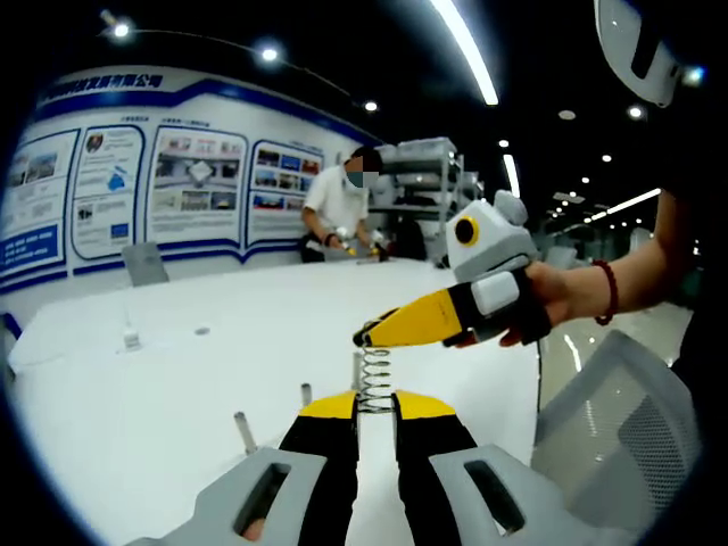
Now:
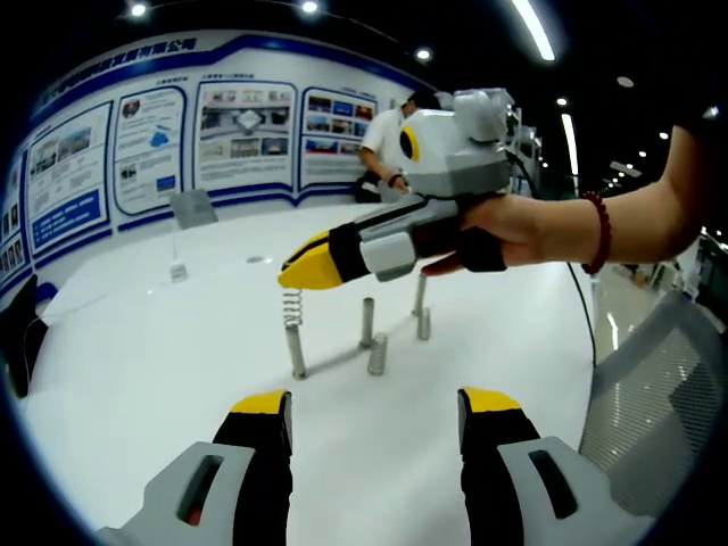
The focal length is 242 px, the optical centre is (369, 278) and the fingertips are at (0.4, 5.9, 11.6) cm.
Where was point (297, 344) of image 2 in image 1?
[246, 428]
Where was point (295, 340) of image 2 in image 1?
[244, 426]
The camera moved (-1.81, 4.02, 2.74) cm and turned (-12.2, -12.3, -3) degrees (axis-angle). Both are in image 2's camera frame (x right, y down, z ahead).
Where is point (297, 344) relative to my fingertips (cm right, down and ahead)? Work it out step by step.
In image 1: (246, 428)
Lens distortion: too large to triangulate
Depth ≈ 19.3 cm
Right of the camera ≈ -6.1 cm
Down from the camera ≈ 5.5 cm
From the fingertips = (right, down, depth) - fingertips = (-6.1, 5.5, 19.3) - (0.4, 5.9, 11.6) = (-6.5, -0.4, 7.7) cm
Between the fingers? no
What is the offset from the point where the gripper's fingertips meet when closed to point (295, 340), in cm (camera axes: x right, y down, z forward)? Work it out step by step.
In image 1: (244, 426)
Lens distortion: too large to triangulate
Depth ≈ 19.0 cm
Right of the camera ≈ -6.2 cm
Down from the camera ≈ 5.2 cm
From the fingertips = (right, down, depth) - fingertips = (-6.2, 5.2, 19.0) - (0.4, 5.9, 11.6) = (-6.6, -0.7, 7.4) cm
Between the fingers? no
